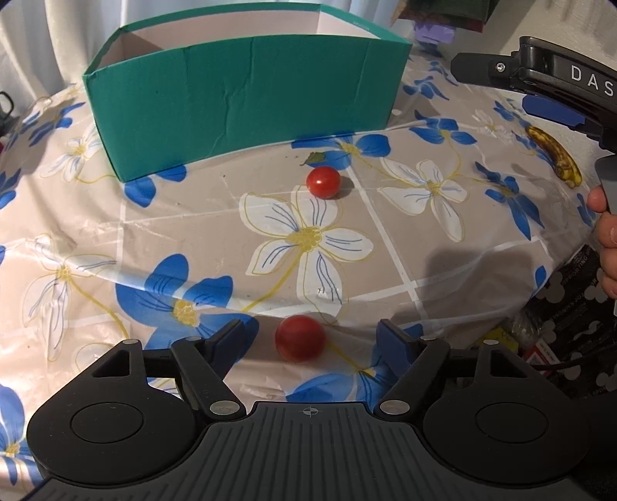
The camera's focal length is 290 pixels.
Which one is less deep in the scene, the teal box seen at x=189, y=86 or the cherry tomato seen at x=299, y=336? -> The cherry tomato
